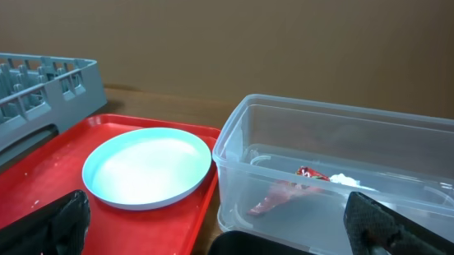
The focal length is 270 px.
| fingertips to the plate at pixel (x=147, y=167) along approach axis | 255 millimeters |
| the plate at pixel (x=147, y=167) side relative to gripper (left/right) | Left |
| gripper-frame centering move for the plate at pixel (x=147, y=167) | Left 107 millimeters and down 180 millimeters |
